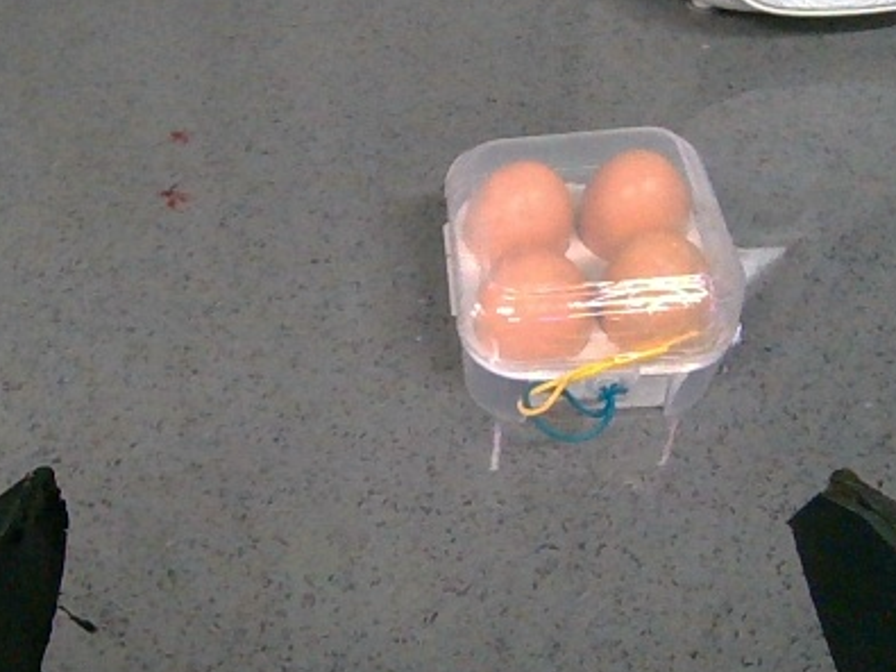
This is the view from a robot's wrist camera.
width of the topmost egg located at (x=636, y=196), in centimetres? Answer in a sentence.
The real width of the topmost egg located at (x=636, y=196) is roughly 4.0cm.

